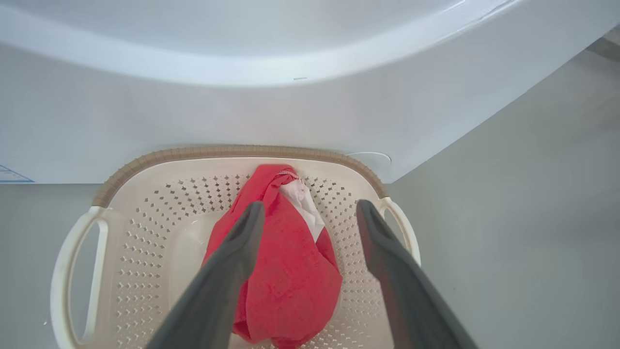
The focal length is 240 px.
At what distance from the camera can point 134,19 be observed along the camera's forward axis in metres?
0.144

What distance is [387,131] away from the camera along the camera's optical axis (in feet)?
0.887

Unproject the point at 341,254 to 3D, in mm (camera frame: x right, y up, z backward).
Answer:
(51, -104, -364)

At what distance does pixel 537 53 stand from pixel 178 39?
0.920ft

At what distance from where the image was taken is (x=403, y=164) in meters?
0.364

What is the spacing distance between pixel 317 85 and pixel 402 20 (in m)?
0.075

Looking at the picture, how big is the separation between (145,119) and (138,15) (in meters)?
0.088

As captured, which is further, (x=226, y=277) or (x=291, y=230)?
(x=291, y=230)

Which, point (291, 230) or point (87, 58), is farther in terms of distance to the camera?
point (291, 230)

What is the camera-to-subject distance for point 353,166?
289 mm

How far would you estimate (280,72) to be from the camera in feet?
0.605

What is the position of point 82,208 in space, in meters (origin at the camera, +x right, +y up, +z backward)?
(-0.314, -0.029, -0.317)

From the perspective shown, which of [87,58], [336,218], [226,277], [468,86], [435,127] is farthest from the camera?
[336,218]

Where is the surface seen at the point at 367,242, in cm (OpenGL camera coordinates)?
(2.1, -2.0, -8.7)

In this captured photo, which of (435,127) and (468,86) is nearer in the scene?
(468,86)

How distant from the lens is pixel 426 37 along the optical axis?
0.166 m

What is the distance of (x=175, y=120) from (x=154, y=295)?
0.698ft

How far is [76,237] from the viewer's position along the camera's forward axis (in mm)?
175

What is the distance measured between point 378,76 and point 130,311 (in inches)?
12.70

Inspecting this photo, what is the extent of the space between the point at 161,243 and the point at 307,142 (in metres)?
0.228

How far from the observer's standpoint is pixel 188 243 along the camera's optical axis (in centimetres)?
33.7

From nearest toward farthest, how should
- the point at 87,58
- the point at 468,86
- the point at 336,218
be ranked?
the point at 87,58, the point at 468,86, the point at 336,218

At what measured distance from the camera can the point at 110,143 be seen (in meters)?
0.231
